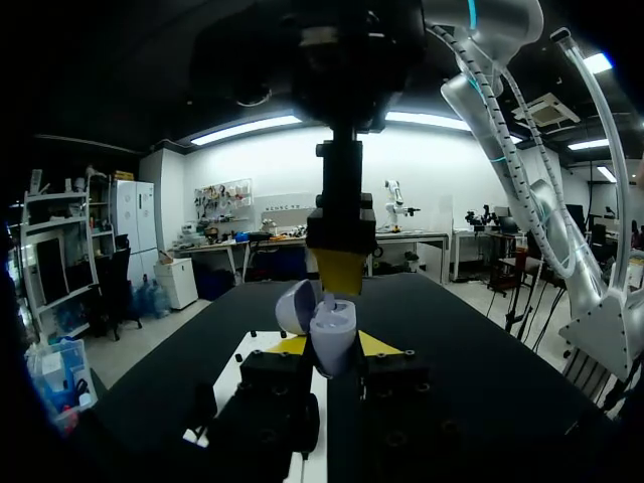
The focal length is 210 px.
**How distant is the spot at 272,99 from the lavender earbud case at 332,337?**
342 cm or so.

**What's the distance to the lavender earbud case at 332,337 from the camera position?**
Close to 9 cm.

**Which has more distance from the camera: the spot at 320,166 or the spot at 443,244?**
The spot at 320,166, I'd say.

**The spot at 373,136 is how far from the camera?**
Approximately 297 cm.

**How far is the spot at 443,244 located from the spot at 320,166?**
I'd say 209 cm.

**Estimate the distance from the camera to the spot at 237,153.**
Approximately 303 cm.

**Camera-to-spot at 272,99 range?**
Close to 242 cm.

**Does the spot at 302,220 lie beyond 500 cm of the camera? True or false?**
False.

